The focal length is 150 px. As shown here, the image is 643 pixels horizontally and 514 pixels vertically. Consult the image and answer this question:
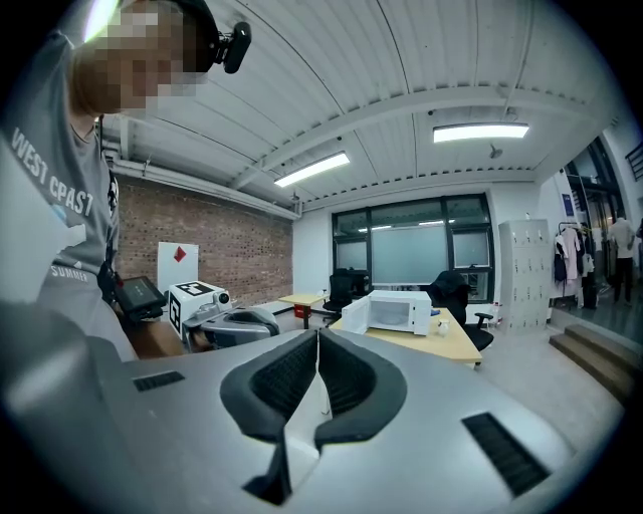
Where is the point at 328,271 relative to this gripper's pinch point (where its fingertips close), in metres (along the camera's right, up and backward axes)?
(0.208, -0.360, -3.633)

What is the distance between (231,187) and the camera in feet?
8.585

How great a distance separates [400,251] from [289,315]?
3.026 m

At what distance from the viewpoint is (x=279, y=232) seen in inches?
154.37

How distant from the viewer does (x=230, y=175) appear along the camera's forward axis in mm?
2450

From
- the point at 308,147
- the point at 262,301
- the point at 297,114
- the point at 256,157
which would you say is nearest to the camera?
the point at 297,114

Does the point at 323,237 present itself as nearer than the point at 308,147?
No

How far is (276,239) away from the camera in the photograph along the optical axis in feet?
12.538

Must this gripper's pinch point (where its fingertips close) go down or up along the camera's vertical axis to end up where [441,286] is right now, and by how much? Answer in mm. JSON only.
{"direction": "down", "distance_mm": 307}

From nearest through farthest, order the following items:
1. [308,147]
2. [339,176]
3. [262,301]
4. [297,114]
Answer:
[297,114] < [308,147] < [339,176] < [262,301]

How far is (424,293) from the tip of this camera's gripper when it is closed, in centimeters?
130.9

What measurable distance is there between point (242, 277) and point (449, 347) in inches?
130.99

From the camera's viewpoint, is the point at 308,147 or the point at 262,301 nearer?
the point at 308,147

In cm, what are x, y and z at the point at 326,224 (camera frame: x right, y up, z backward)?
(15.6, 78.2, -382.4)

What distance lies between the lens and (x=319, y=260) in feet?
12.667

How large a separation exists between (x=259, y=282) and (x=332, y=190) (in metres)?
2.714

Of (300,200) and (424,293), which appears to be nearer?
(424,293)

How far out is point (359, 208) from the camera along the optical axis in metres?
3.703

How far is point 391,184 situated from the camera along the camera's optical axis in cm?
286.6

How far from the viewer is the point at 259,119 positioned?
4.490 ft

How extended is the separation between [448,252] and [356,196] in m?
2.334

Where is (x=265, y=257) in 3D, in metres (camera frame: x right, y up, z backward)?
(-1.294, -0.061, -3.511)

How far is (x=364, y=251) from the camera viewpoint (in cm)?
361.6

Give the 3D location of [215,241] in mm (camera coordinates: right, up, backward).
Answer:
(-1948, 253, -2509)

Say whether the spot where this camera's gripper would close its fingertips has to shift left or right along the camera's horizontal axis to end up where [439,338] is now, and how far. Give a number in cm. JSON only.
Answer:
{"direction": "right", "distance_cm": 80.3}

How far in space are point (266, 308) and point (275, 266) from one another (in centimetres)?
106.5

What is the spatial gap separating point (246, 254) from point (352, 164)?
2.730m
